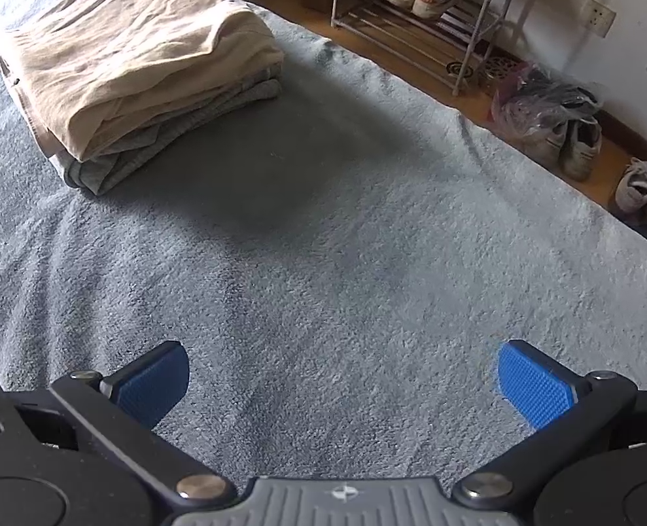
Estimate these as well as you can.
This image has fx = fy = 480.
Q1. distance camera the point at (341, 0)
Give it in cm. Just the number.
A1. 131.4

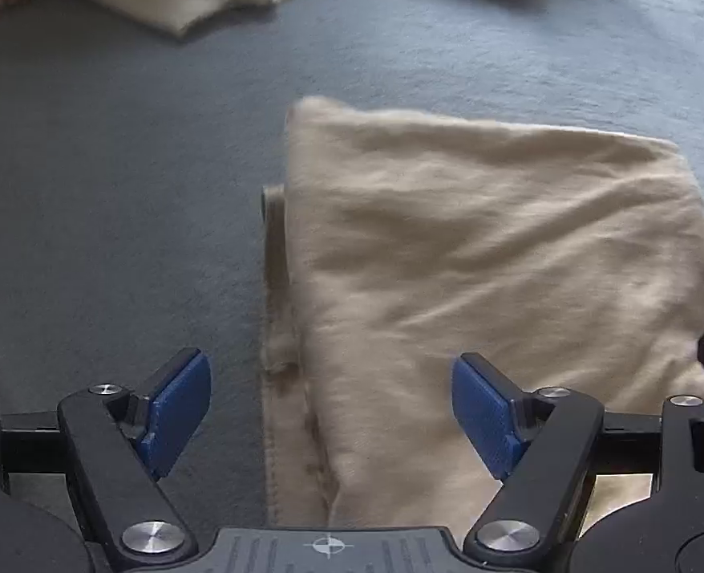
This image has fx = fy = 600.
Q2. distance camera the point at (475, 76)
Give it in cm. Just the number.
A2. 35.0

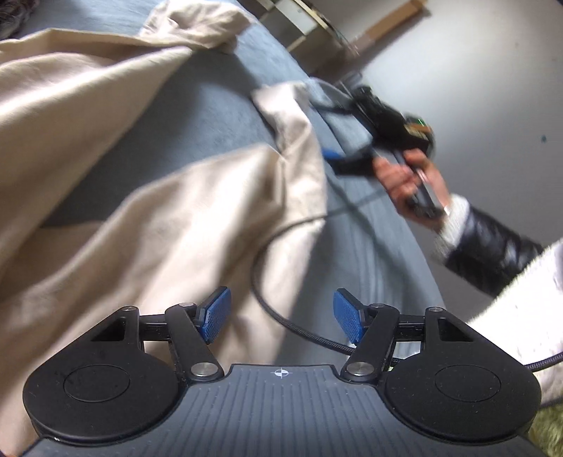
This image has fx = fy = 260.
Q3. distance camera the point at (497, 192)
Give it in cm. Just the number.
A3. 129.6

